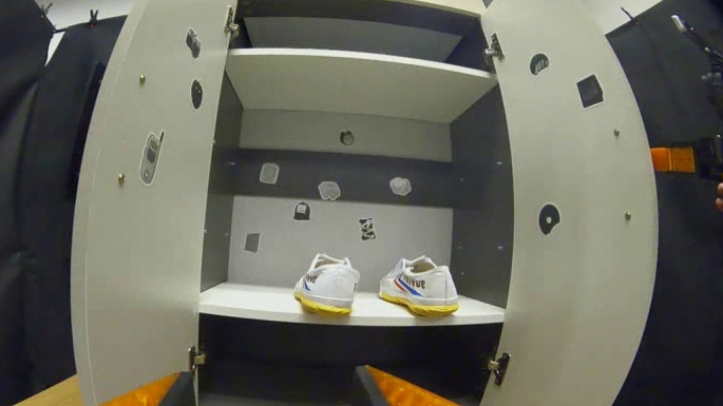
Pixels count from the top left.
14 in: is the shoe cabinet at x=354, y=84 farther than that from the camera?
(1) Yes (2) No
1
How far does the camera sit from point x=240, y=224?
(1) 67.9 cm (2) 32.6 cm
1
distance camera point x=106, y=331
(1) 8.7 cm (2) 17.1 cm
2
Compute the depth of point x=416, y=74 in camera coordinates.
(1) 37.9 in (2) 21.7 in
2
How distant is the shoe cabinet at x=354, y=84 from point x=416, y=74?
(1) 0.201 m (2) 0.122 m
2
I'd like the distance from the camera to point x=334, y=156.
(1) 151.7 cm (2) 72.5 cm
2
